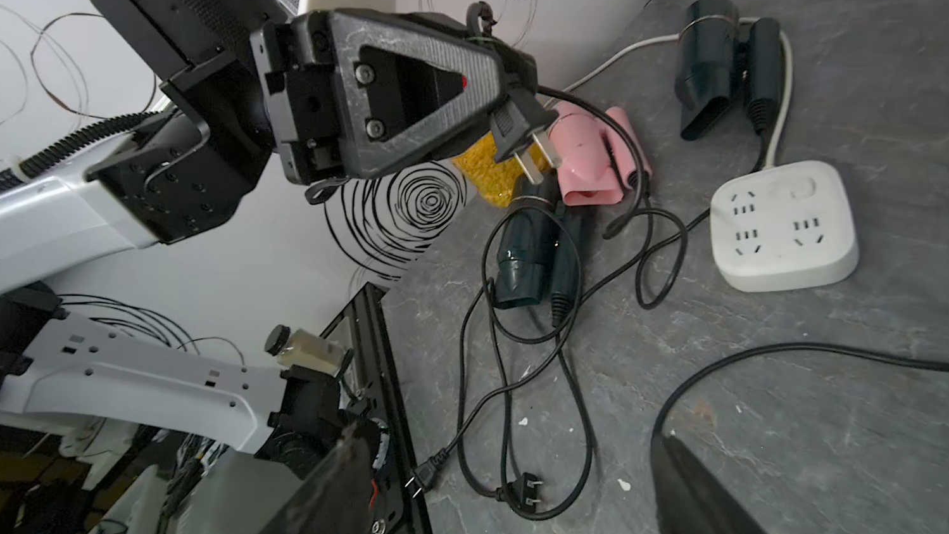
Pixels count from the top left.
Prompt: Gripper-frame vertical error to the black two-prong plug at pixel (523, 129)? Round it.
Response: 4 centimeters up

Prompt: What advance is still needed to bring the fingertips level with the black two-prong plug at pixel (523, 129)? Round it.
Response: 9 centimeters

